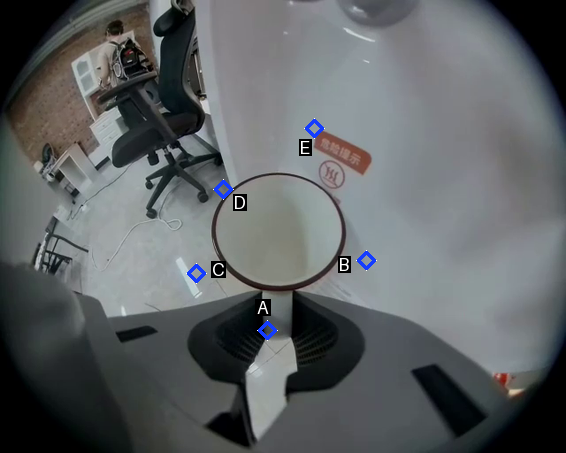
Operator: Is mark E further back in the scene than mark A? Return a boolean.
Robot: false
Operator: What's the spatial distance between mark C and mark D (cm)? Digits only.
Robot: 55.6
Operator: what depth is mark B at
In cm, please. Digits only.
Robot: 8.8
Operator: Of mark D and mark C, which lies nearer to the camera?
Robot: mark C
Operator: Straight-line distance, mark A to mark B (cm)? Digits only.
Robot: 9.4
